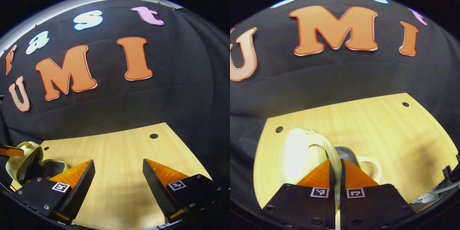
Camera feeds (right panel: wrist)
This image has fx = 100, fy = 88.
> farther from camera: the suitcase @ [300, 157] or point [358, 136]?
point [358, 136]
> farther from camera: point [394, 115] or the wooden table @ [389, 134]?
point [394, 115]
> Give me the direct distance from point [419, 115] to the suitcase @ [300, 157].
77.4cm
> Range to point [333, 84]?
53.0cm
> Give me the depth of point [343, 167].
11.7cm
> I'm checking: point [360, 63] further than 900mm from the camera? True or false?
false
